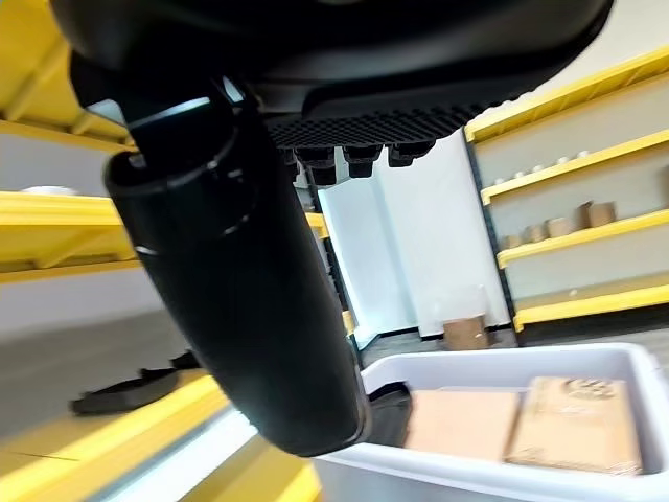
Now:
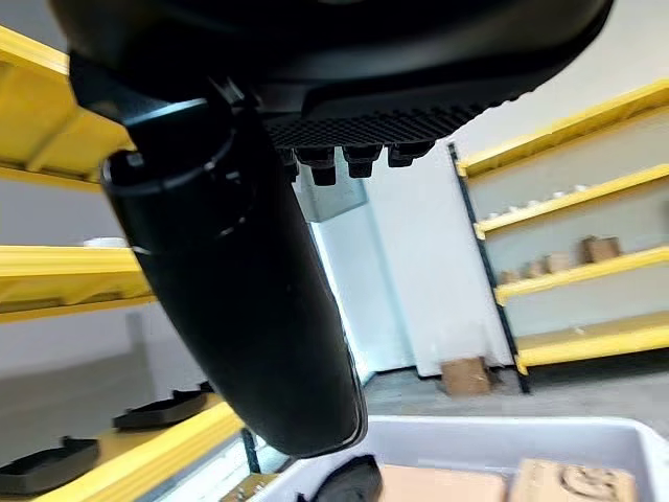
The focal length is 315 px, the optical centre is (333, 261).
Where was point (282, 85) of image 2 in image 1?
on the gripper
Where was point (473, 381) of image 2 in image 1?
[472, 338]
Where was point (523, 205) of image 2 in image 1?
[528, 170]
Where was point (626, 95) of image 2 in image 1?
[632, 62]
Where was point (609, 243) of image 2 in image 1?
[608, 208]
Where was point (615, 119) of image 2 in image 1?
[620, 86]
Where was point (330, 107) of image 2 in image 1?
on the gripper
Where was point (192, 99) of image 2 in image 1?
on the gripper
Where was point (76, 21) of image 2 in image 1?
on the gripper
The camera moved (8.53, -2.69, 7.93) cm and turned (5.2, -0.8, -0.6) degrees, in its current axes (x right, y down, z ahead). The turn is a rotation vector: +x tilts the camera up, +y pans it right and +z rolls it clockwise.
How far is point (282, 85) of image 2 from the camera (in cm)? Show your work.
Match in image 1: it moves with the camera, so can't triangulate
Estimated depth ~ 6.4 cm
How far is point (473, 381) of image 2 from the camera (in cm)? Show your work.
Match in image 1: (472, 338)
Lens distortion: small
Without the rotation = (472, 338) rotated by (-5.2, 0.8, 0.6) degrees = (480, 371)
Shift in y = 371 - 381 = -10 px
Pixels from centre = 371 - 261 = 110 px
Depth = (focal length * move down - pixels from centre * move ahead) / shift = (315 * (-2.69) - 110 * 7.93) / (-10) = (-847.35 - 872.3) / (-10) = -1719.65 / (-10) = 172.0 cm
